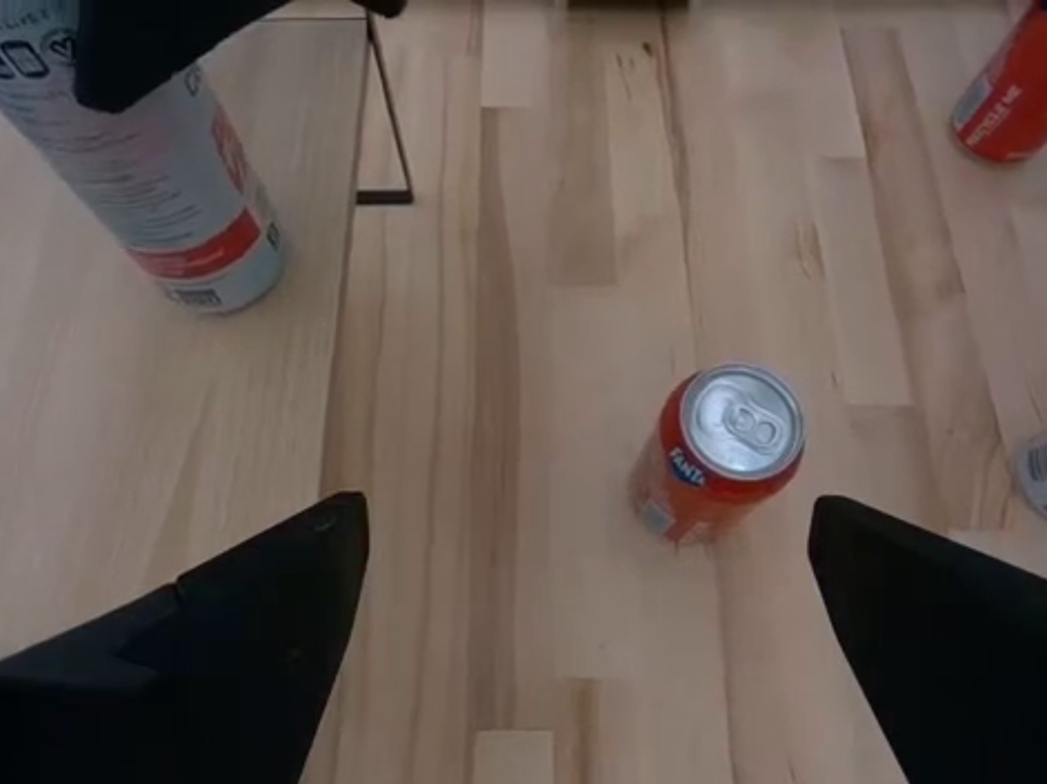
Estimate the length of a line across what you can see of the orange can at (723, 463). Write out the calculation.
Real size ≈ 6.0 cm
Edge pixels: (671, 394), (754, 505)
Size in the image = √((754 - 671)² + (505 - 394)²) = 139 px
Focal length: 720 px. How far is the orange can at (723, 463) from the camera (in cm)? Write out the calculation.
Depth = focal length · real size / size in the image = 720 · 6.0 / 139 = 31.1 cm
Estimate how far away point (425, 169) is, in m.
0.51
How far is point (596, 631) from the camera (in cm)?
39.8
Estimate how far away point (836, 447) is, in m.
0.44
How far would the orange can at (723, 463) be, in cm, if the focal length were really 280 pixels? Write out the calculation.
Depth = focal length · real size / size in the image = 280 · 6.0 / 139 = 12.1 cm
